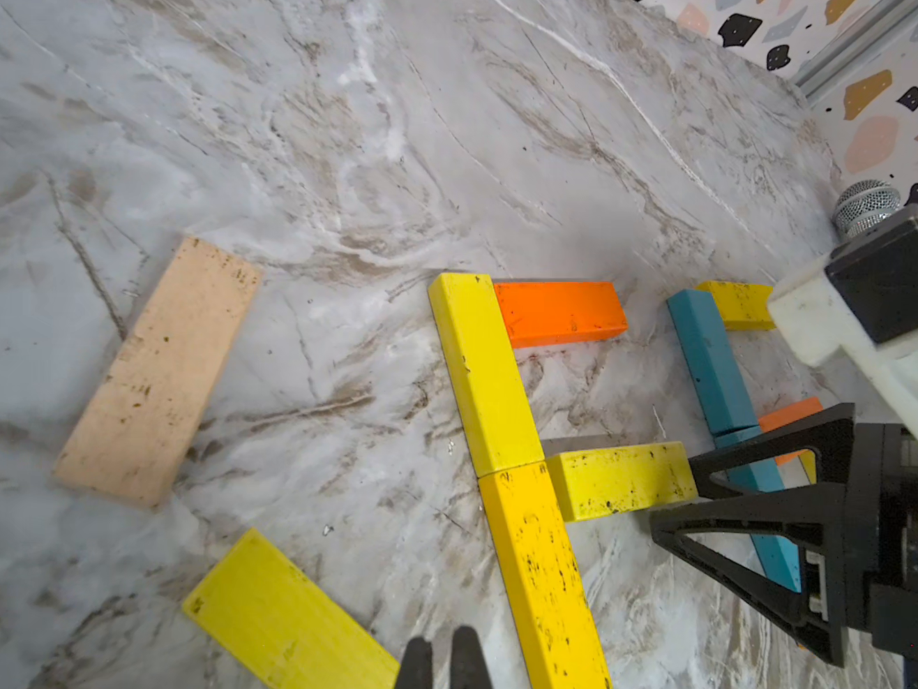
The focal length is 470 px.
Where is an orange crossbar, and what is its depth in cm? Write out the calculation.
Pixel: (551, 311)
Endpoints: (558, 281), (564, 343)
Apparent size = sqrt((564 - 558)**2 + (343 - 281)**2) = 62 px
Actual size ~ 3.3 cm
Depth = focal length * actual size / apparent size = 470 * 3.3 / 62 = 25.0 cm
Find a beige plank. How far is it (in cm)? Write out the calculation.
Pixel: (128, 445)
Endpoints: (103, 492), (231, 255)
Apparent size = sqrt((231 - 103)**2 + (492 - 255)**2) = 269 px
Actual size ~ 8.6 cm
Depth = focal length * actual size / apparent size = 470 * 8.6 / 269 = 15.0 cm
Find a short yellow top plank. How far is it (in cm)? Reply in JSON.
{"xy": [267, 613], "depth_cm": 14.6}
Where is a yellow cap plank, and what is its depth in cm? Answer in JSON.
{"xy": [616, 479], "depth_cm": 22.6}
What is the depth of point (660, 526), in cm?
22.9
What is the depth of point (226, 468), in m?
0.17
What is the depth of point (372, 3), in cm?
27.9
